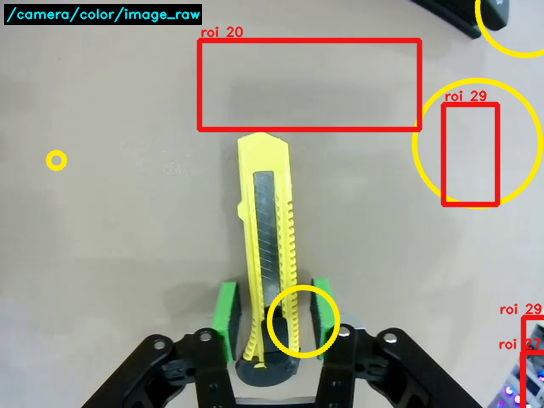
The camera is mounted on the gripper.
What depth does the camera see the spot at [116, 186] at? 137 millimetres.
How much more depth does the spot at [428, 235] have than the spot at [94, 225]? 22 millimetres.
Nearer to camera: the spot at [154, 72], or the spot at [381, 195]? The spot at [154, 72].
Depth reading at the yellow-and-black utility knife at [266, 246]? 145 millimetres.
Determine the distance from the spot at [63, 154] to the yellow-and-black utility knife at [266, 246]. 114 millimetres.
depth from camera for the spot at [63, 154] 129 millimetres.
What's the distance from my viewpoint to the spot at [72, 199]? 136 millimetres.
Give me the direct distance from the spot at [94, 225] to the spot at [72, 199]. 18 millimetres.
